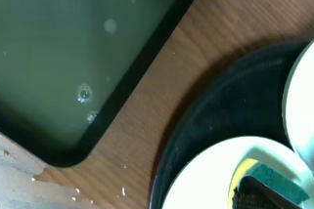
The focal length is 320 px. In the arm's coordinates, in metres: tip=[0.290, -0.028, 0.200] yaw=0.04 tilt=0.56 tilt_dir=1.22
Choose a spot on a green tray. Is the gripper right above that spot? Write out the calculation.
Green tray: pixel (55, 21)
Going straight down, the gripper lands at: (62, 129)
Error right in the image: about -0.008 m
Error up in the image: about 0.100 m
Image right, in the arm's axes = (cos(yaw), sin(yaw)) = (cos(0.04), sin(0.04)) = (0.999, 0.040)
Image up, in the arm's axes = (-sin(yaw), cos(yaw)) = (-0.040, 0.999)
Move = error right * image right + error up * image up = -0.008 * (0.999, 0.040) + 0.100 * (-0.040, 0.999) = (-0.012, 0.100) m
New position = tip + move = (0.290, -0.028) + (-0.012, 0.100) = (0.278, 0.072) m
Distance to move = sqrt((-0.012)^2 + 0.100^2) = 0.101 m
Lined up (within 0.02 m)? 0.101 >= 0.02, so no
